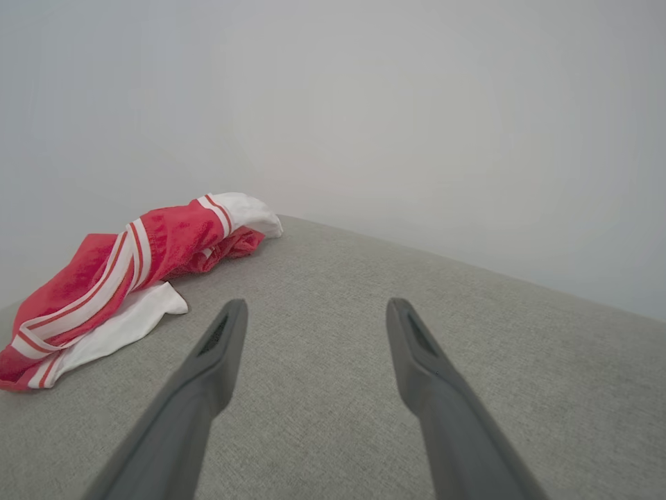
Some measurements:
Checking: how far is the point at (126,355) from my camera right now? about 27.0 cm
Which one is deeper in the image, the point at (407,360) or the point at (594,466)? the point at (594,466)
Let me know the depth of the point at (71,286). about 32.0 cm
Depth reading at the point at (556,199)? about 42.3 cm
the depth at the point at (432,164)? about 47.6 cm
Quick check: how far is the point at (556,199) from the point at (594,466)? about 32.3 cm
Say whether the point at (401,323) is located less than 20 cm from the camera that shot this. yes
